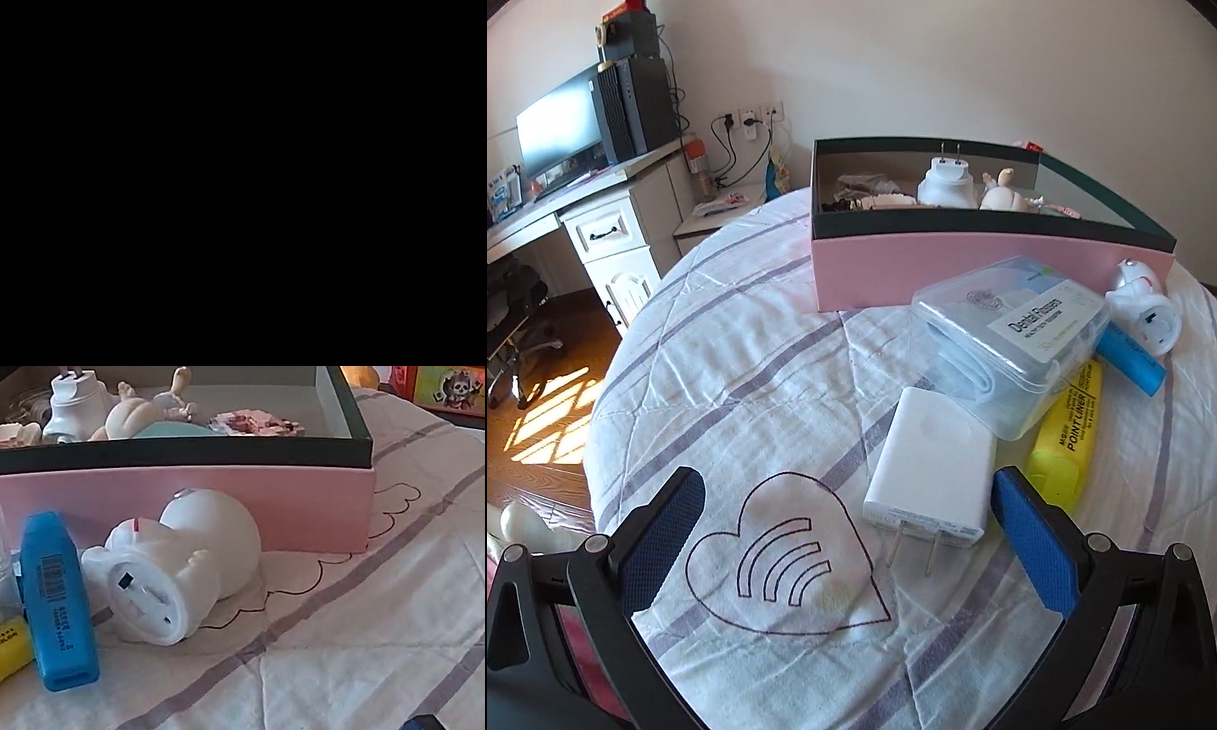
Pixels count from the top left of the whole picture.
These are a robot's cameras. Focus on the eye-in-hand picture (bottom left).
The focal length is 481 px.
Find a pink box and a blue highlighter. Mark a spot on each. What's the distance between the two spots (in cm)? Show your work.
Pink box: pixel (125, 499), depth ~ 22.0 cm
Blue highlighter: pixel (57, 600), depth ~ 18.0 cm
Gap across the image ~ 5.0 cm
Depth gap = 22.0 - 18.0 = 4.0 cm
Total distance = sqrt(gap across the image**2 + depth gap**2) = sqrt(5.0**2 + 4.0**2) = 6.4 cm
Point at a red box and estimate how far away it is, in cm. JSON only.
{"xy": [455, 382], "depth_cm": 103.3}
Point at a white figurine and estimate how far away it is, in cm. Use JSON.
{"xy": [180, 573], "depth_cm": 16.3}
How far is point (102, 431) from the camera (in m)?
0.285
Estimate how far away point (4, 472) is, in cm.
22.0
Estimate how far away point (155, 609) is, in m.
0.174
